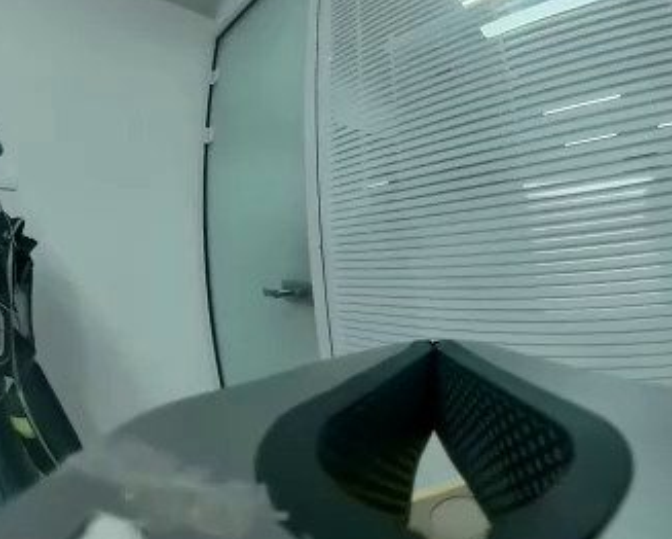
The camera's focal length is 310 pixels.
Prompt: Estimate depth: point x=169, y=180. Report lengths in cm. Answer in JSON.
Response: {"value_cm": 141.6}

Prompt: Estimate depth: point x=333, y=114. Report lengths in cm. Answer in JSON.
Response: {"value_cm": 80.7}

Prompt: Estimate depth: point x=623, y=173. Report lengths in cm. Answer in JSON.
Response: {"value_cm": 35.0}

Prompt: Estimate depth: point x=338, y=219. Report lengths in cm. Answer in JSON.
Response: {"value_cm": 83.5}

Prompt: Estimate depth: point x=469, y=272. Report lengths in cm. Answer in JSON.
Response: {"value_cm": 59.1}

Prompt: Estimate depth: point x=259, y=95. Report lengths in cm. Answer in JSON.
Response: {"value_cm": 108.4}

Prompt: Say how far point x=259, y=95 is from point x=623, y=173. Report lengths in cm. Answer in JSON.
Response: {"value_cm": 118.9}

